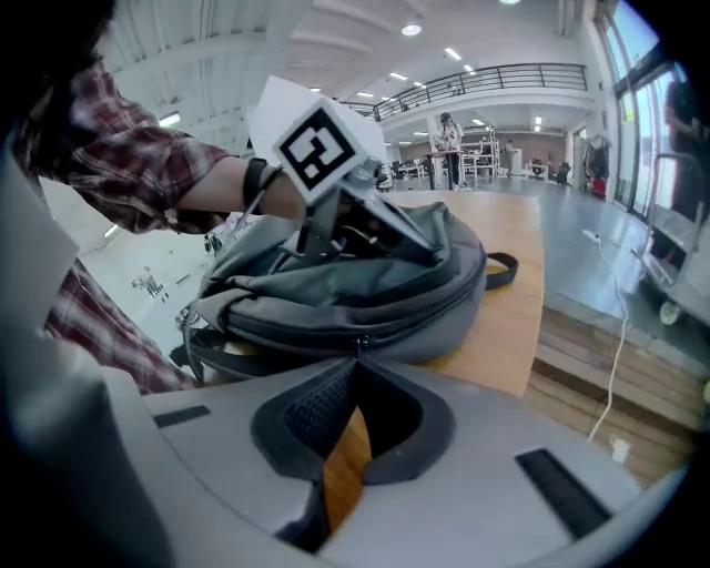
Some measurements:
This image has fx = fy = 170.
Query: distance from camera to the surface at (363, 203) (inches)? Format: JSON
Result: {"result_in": 6.0}
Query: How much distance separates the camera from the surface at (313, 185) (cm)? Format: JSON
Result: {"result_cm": 14.1}
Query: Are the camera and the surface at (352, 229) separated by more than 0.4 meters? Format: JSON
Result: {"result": false}
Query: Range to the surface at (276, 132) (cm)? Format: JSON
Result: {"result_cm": 245.4}
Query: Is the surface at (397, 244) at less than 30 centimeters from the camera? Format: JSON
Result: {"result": true}
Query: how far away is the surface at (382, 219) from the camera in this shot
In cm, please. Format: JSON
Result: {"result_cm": 15.7}
